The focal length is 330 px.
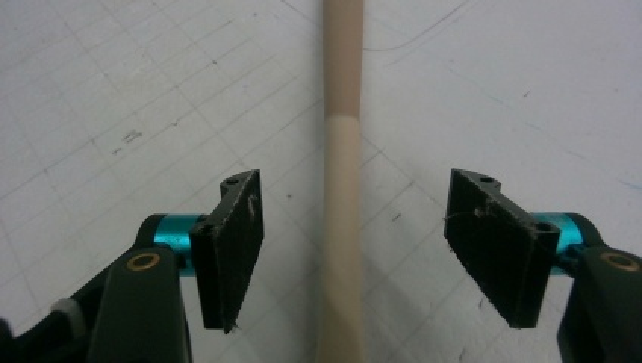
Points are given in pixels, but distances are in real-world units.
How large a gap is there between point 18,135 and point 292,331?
0.537 ft

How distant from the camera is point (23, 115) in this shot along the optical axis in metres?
0.165

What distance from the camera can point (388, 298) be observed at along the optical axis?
0.389 ft

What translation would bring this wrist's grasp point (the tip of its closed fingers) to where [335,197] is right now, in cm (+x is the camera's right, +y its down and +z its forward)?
(-0.3, 0.0, 1.9)

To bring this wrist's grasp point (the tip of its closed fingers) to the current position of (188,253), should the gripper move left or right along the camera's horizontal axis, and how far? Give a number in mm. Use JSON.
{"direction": "left", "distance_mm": 36}

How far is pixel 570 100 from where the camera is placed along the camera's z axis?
0.490ft

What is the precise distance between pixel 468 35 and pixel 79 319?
0.192 m

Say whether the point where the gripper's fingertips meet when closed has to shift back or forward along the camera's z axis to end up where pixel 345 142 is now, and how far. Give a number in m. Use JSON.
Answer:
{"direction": "forward", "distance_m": 0.030}

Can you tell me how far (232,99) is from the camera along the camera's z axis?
162 mm

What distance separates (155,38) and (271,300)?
158 millimetres

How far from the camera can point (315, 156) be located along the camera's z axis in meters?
0.145

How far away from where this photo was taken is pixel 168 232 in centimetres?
7.2

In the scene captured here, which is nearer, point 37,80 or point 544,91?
point 544,91

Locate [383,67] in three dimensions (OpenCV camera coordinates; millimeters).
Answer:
(31, -57, 164)

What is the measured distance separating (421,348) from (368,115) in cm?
9.7

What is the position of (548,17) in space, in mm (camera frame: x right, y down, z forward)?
(120, -86, 172)

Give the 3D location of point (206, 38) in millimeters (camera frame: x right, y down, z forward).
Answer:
(-63, -79, 181)

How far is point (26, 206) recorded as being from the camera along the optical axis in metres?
0.143

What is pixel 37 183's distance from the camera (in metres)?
0.148

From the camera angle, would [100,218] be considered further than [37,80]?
No

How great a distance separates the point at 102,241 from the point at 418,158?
0.137 meters

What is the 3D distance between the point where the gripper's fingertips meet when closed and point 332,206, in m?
0.019

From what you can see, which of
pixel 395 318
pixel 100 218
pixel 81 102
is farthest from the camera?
pixel 81 102

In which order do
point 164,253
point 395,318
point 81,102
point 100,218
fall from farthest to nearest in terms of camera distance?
point 81,102 → point 100,218 → point 395,318 → point 164,253

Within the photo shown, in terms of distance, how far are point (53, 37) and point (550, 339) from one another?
0.921ft

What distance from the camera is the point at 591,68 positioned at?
6.15 inches

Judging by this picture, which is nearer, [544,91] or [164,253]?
[164,253]
